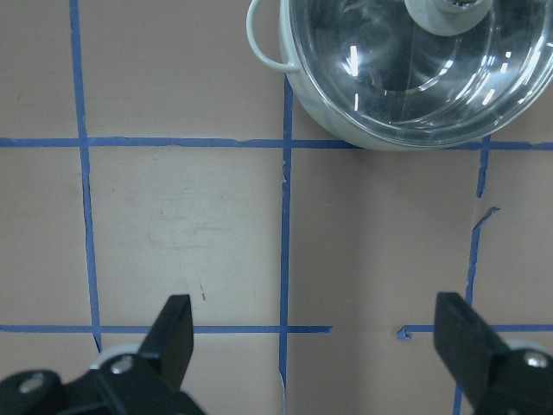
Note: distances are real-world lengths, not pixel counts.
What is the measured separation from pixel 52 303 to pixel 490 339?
53.1cm

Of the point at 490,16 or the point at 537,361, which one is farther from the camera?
the point at 490,16

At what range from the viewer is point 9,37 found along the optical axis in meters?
0.450

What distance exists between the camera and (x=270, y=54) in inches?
18.17

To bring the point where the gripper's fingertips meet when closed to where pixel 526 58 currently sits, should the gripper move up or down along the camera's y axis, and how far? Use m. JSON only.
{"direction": "up", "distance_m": 0.170}

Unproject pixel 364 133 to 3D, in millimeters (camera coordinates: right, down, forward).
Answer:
(69, -62, 347)

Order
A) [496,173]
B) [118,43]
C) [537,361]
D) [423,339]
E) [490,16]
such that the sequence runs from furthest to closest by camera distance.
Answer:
[423,339], [496,173], [118,43], [490,16], [537,361]

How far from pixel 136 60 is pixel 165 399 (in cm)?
45.3

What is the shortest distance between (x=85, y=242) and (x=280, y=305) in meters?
0.252

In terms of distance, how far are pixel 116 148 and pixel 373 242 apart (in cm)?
32.9

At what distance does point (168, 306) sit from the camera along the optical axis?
0.133m

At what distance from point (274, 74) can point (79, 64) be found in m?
0.221

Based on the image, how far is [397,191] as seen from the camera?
49.2 cm

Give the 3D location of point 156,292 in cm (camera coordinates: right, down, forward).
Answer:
(-15.9, 10.8, 50.6)

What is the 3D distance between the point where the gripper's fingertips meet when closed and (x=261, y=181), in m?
0.336

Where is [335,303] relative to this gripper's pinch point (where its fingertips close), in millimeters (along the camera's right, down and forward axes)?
(55, 86, 355)

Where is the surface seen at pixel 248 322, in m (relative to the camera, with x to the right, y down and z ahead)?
(-0.045, 0.149, 0.516)

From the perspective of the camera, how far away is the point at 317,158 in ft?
1.584

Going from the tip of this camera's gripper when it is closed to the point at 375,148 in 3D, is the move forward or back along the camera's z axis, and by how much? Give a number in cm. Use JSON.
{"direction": "forward", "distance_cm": 23.8}

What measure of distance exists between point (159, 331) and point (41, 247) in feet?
1.492

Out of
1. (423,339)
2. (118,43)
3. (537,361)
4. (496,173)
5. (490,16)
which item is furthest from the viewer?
(423,339)

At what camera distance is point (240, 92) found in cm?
46.8

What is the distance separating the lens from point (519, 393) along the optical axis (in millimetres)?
85

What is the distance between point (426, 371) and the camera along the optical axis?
53.4 cm

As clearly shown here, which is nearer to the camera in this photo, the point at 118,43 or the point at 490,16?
the point at 490,16

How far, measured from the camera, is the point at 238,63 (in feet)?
1.516

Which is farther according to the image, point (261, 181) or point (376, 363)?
point (376, 363)
